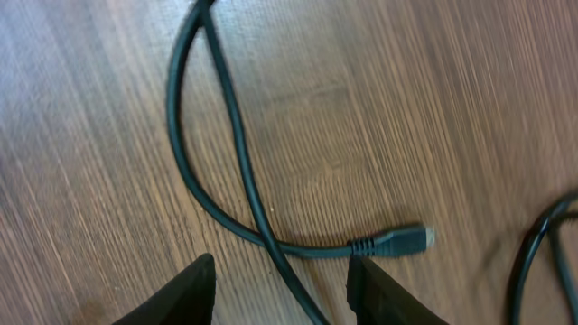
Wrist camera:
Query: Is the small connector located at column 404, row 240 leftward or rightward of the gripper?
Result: My answer: right.
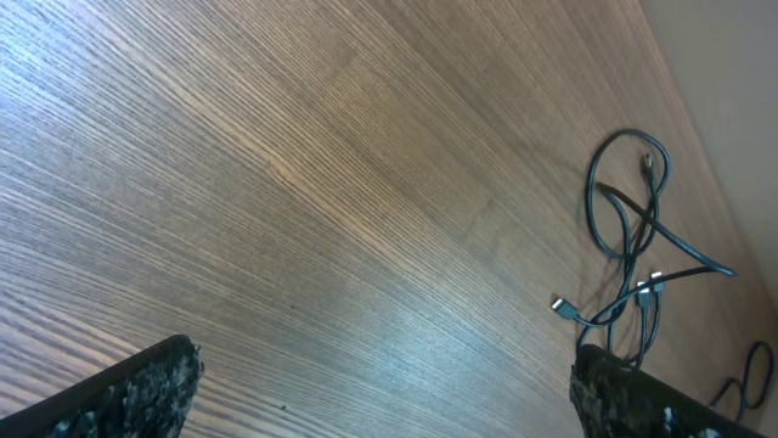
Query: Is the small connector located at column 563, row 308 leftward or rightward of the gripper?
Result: My answer: right.
